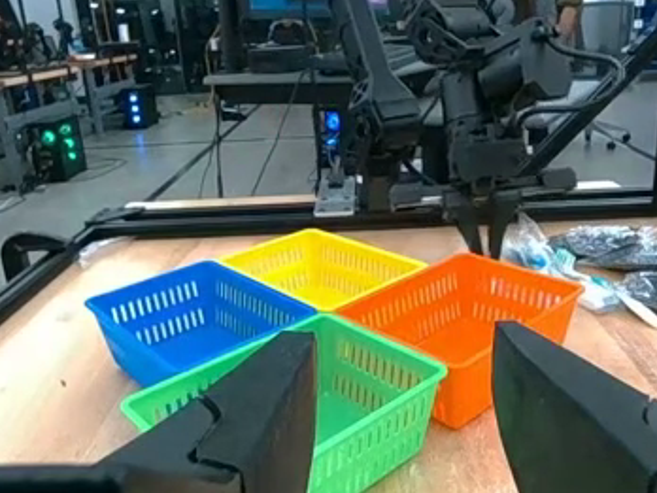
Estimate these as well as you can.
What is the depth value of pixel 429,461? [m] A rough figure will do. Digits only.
0.36
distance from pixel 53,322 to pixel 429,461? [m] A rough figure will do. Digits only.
0.39
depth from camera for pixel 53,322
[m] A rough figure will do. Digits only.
0.58
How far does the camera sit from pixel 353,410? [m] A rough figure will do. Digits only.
0.41
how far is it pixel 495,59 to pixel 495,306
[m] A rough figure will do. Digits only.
0.23
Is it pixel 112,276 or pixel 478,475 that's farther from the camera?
pixel 112,276
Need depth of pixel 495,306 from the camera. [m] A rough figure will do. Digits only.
0.49
